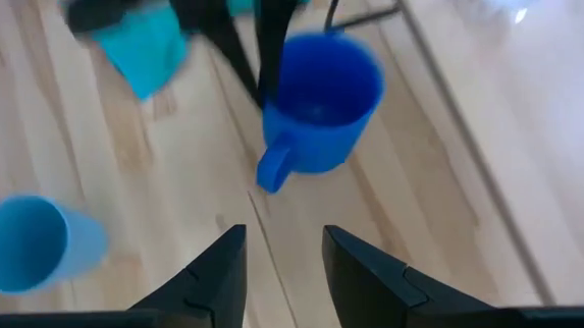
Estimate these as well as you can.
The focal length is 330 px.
Q1. False or true: from the camera, it is false that the mug seen at column 323, row 93 is left of the light blue cup seen at column 23, row 244?
A1. true

Q2. With x increasing to the right across the image, is the x-coordinate of the light blue cup seen at column 23, row 244 less than that of the mug seen at column 323, row 93?
A2. yes

